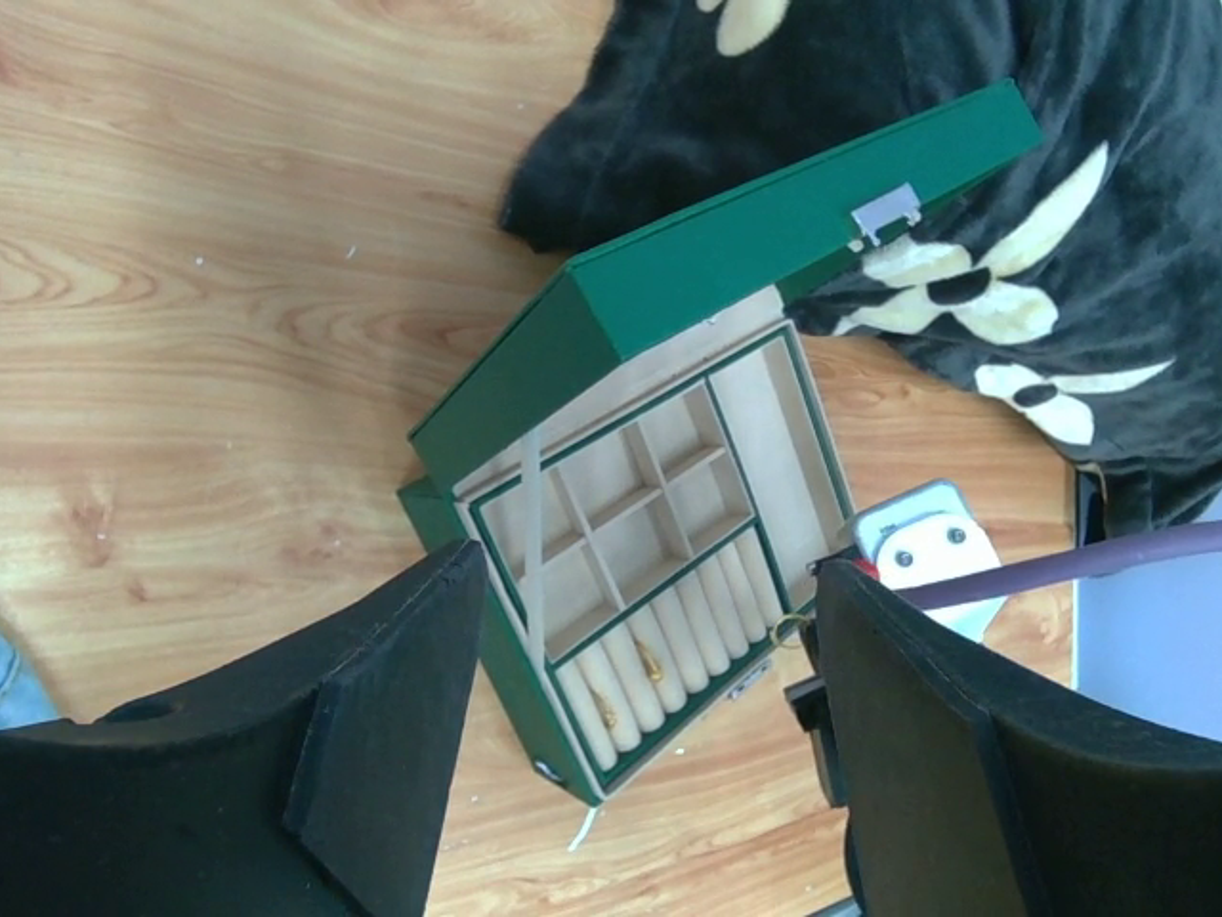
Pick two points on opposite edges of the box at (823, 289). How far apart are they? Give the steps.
Real size ≈ 34.1 cm
Opposite edges: (484, 663), (1009, 85)
Apparent size = √((1009 - 484)² + (663 - 85)²) = 781 px
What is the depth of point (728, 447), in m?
0.448
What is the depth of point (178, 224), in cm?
34.1
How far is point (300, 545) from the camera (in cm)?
37.1
